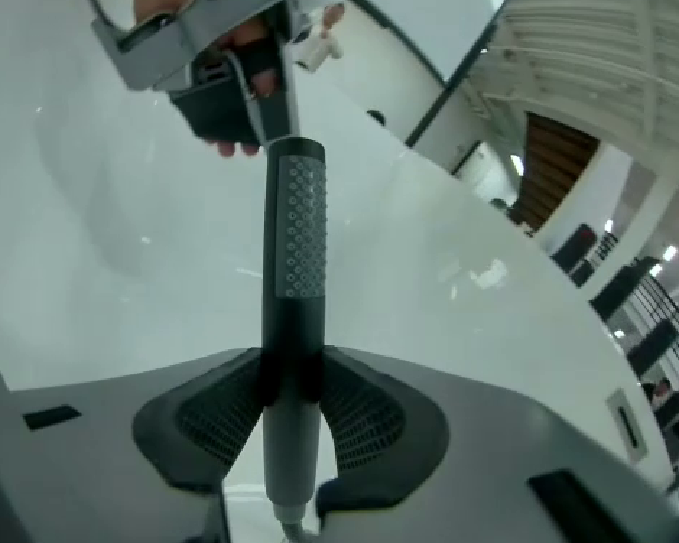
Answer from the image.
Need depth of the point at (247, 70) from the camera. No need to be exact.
9 centimeters
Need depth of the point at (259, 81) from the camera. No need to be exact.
10 centimeters
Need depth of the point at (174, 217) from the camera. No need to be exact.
33 centimeters
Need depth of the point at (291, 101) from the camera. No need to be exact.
11 centimeters
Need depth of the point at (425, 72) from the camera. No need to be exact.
290 centimeters
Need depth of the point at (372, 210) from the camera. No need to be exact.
55 centimeters
